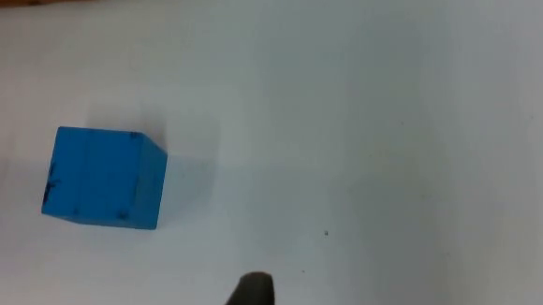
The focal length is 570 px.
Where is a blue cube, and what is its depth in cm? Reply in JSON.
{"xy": [103, 179], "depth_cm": 31.1}
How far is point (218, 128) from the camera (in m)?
0.366
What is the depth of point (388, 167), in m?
0.354
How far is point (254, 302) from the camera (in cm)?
10.0
